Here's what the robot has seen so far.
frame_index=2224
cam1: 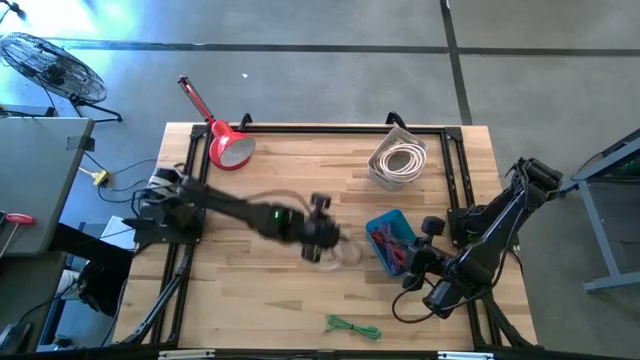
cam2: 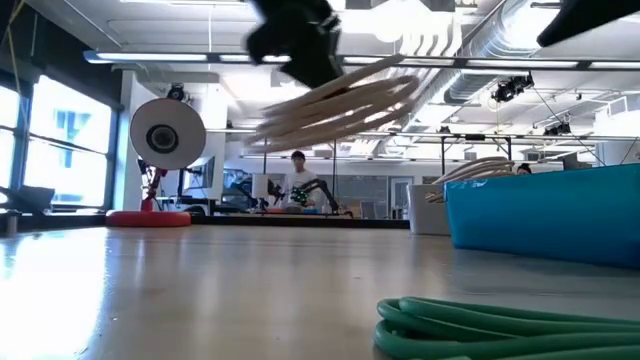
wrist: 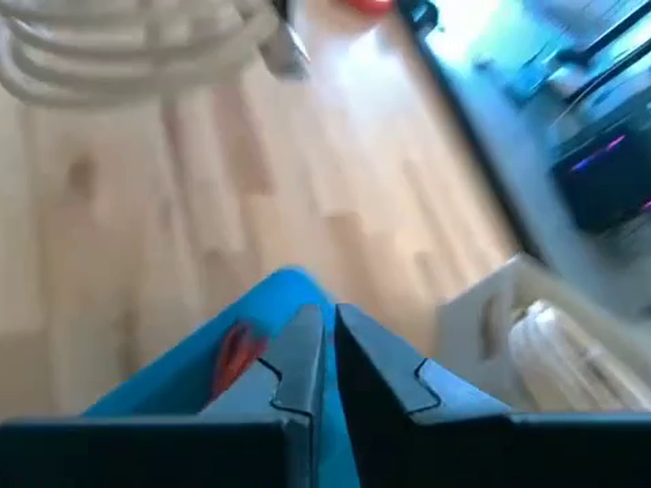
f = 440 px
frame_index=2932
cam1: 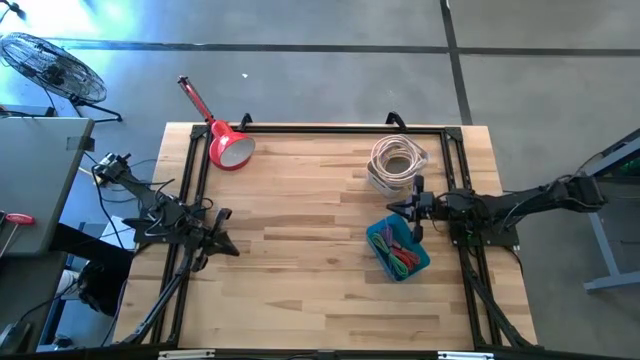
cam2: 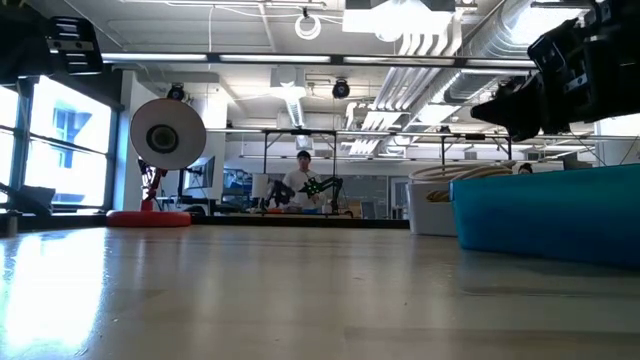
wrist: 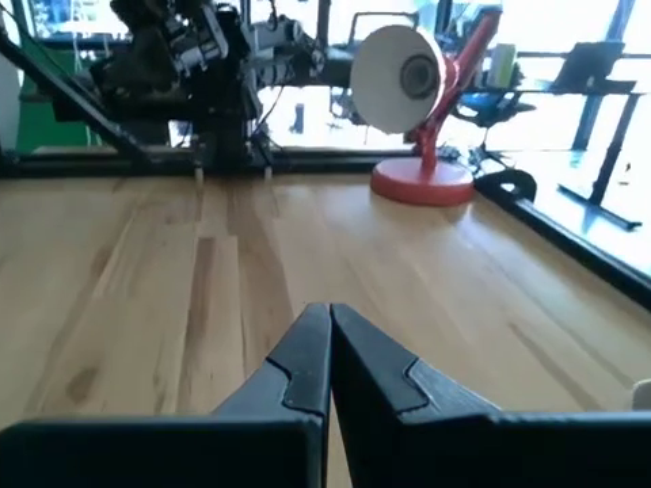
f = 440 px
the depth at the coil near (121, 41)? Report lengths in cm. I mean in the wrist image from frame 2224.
36 centimeters

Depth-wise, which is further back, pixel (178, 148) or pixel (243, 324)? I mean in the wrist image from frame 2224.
pixel (178, 148)

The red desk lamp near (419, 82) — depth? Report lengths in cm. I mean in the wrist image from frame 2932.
57 centimeters

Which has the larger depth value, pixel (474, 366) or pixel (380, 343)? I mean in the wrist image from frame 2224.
pixel (474, 366)

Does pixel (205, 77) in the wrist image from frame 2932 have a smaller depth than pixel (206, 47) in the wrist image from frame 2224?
no

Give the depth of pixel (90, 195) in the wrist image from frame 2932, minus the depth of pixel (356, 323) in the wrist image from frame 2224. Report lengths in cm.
50 centimeters

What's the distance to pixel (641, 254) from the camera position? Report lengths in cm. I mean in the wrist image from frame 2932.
257 centimeters

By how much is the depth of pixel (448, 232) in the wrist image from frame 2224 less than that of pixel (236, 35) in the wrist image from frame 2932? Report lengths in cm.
10 centimeters

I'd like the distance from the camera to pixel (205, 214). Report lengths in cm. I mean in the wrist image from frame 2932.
56 centimeters

